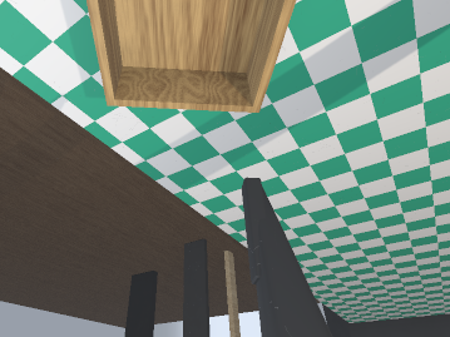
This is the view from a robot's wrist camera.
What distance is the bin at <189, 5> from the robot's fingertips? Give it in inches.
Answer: 8.4
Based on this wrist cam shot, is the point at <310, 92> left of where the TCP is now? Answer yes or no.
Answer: No.
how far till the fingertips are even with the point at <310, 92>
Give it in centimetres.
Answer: 21.4
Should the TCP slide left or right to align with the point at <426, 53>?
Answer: right
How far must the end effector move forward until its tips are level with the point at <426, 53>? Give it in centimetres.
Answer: 21.6
